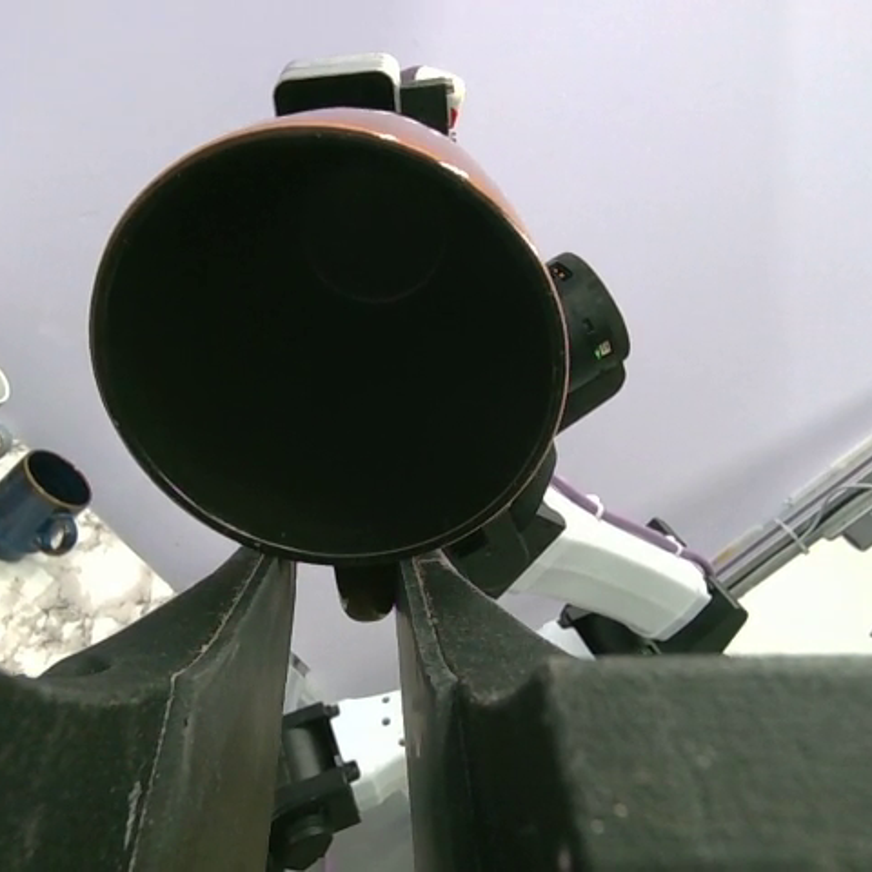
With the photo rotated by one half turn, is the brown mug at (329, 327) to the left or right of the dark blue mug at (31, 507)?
left
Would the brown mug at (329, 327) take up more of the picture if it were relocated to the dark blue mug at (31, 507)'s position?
no
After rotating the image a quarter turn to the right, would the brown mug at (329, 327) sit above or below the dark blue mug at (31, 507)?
below
